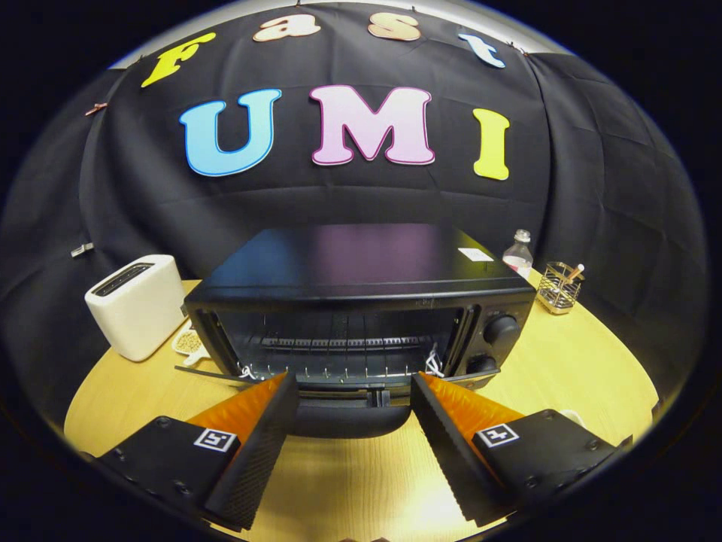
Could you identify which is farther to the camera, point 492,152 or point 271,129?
point 492,152

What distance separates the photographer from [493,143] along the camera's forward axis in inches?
25.91

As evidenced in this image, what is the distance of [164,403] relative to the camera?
0.220 metres

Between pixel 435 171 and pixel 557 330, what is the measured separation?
0.602 metres

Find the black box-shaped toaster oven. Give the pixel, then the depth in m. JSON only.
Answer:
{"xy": [359, 301], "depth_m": 0.181}

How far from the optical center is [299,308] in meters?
0.179

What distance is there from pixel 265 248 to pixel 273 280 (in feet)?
0.313

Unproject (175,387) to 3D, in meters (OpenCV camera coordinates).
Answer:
(-0.285, 0.203, 0.256)

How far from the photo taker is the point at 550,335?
360 mm

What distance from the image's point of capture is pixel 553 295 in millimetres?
446

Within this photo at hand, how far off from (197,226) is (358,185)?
1.664 feet

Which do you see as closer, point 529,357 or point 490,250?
point 529,357

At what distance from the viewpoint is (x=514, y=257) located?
39.6 centimetres

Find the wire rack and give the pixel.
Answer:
(344, 348)

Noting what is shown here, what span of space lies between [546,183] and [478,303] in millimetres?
993

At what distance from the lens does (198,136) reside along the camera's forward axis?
50.8cm

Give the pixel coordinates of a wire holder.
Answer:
(559, 286)

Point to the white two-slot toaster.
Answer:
(137, 305)

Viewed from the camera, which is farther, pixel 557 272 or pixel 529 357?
pixel 557 272

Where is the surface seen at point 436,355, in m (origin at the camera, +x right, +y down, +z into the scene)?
(0.091, 0.114, 0.267)

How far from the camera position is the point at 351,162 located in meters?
0.635

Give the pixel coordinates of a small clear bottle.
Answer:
(519, 254)
